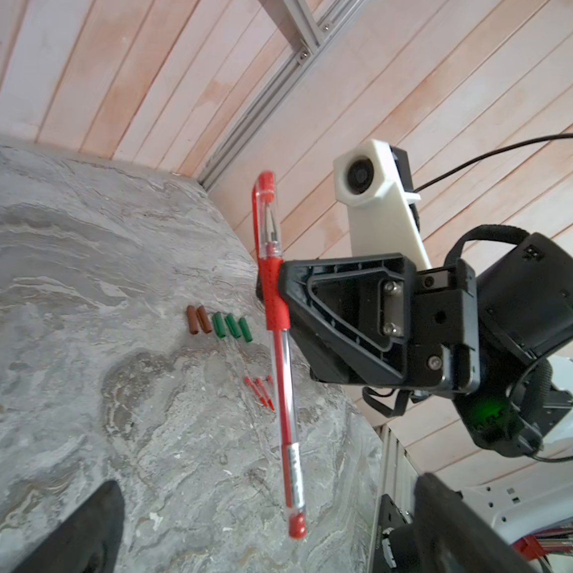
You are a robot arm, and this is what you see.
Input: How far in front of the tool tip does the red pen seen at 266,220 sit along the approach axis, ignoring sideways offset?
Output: 0.086 m
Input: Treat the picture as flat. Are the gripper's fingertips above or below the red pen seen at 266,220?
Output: Below
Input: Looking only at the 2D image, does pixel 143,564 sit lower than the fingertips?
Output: Yes
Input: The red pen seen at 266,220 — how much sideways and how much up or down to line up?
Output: Left 0.002 m and up 0.050 m
